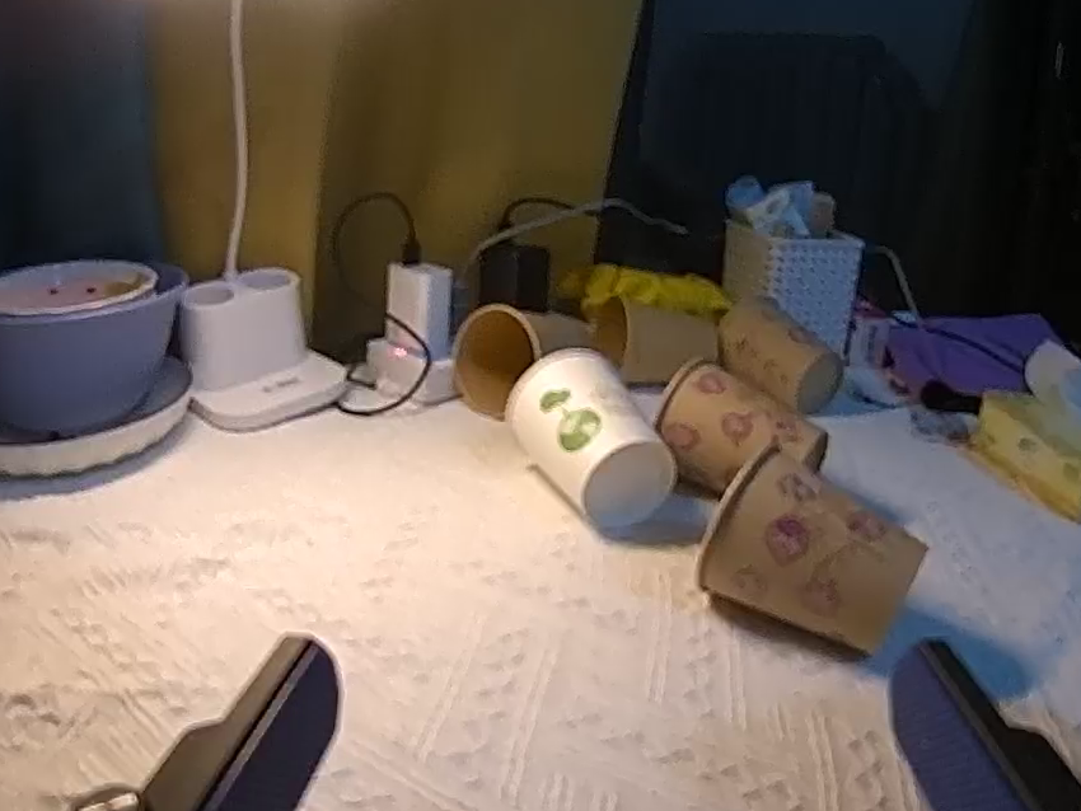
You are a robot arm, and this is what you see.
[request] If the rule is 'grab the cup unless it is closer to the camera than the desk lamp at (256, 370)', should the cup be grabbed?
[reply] no
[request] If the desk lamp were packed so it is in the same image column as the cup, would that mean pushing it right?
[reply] yes
